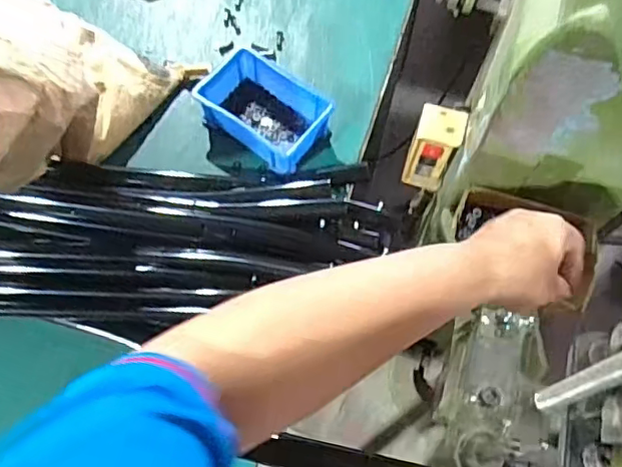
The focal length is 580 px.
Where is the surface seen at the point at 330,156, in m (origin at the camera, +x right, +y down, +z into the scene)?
(0.023, -0.094, 0.714)

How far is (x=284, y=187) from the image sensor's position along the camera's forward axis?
2.289ft

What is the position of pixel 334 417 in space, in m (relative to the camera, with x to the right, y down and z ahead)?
(0.050, 0.402, 1.275)

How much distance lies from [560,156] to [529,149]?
0.091ft

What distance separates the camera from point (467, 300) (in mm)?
385

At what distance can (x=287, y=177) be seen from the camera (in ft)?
2.30

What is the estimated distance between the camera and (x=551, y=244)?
0.41 m

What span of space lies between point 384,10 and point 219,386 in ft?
2.12

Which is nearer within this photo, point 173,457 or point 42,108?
point 173,457

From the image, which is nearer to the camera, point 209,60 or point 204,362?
point 204,362

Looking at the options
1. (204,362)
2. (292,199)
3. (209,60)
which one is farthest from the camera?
(209,60)

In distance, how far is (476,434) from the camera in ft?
1.71

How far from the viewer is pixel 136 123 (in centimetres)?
72.2

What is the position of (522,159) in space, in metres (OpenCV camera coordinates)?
(0.196, -0.068, 0.541)

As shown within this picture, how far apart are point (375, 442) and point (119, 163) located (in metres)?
0.84

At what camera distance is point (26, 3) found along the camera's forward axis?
1.808 feet

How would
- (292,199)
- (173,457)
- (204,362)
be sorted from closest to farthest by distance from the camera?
1. (173,457)
2. (204,362)
3. (292,199)

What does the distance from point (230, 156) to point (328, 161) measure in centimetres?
11.9

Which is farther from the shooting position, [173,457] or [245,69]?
[245,69]

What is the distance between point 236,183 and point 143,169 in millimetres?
111

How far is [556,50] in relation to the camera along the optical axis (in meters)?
0.42

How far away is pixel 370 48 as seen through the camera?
777 millimetres
